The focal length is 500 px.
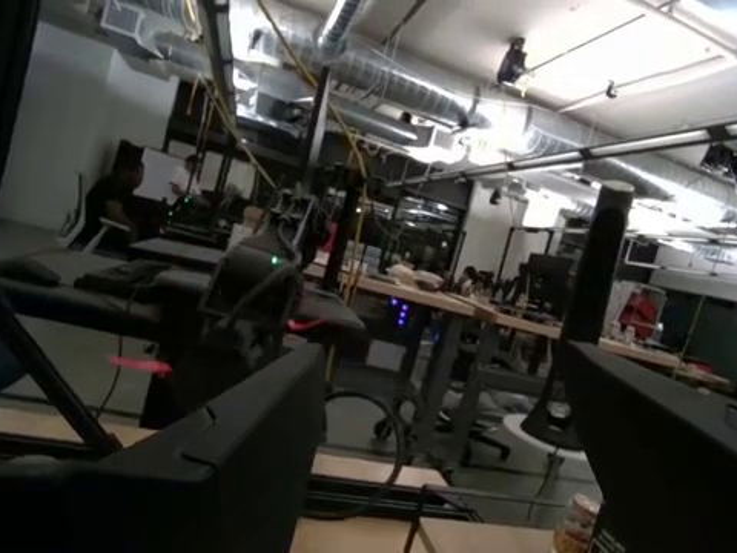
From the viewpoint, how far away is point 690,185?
5075mm

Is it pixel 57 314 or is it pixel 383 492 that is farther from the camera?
pixel 57 314

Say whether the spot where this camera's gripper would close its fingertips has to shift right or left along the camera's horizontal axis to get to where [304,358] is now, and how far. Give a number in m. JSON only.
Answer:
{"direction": "left", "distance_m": 0.029}

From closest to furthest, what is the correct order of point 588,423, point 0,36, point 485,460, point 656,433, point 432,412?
point 656,433 < point 588,423 < point 0,36 < point 432,412 < point 485,460

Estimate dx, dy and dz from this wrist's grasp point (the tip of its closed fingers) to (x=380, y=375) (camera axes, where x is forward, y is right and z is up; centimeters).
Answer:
(305.9, 6.0, -60.8)

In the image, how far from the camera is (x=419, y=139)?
5.589m

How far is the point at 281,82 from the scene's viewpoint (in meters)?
5.071

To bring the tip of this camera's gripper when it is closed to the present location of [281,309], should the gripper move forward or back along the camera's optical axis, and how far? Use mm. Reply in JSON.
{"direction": "forward", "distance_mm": 349}

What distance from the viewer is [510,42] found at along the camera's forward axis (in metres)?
4.101

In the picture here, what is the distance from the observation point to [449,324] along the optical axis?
277.9 centimetres

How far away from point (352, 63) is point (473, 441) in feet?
11.264

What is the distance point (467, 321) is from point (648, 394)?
282.6 cm

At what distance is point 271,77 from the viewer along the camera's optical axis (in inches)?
198.63

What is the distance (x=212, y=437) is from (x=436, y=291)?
2939mm

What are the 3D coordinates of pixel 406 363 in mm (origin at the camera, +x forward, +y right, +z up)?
(3221, 247, -559)

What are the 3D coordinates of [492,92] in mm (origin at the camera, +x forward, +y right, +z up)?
(4734, 1191, 1762)

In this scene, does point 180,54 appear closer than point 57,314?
No

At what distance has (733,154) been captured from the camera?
474.7cm

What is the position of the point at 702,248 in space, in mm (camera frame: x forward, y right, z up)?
(5399, 3770, 321)

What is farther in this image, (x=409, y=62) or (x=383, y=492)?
(x=409, y=62)

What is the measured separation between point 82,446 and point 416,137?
207.12 inches

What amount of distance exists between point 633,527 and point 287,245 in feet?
1.506

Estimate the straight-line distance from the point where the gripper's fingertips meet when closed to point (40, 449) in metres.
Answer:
0.743

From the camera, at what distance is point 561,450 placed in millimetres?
1783

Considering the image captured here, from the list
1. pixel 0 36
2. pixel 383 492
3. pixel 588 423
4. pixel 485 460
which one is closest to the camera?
pixel 588 423

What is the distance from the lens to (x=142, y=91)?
17.568 ft

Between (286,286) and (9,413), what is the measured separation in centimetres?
57.0
